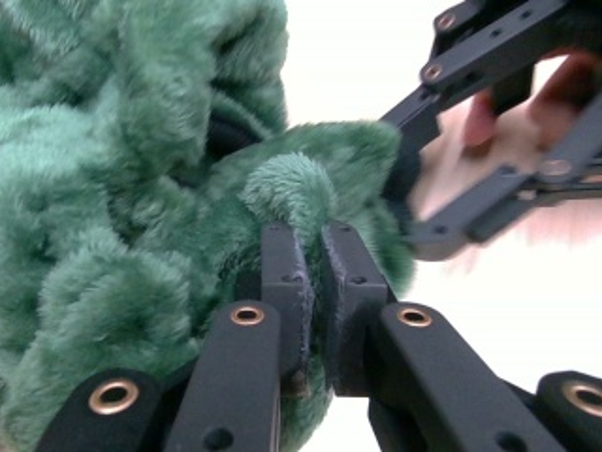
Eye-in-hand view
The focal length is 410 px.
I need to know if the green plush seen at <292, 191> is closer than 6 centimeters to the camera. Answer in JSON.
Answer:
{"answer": false}
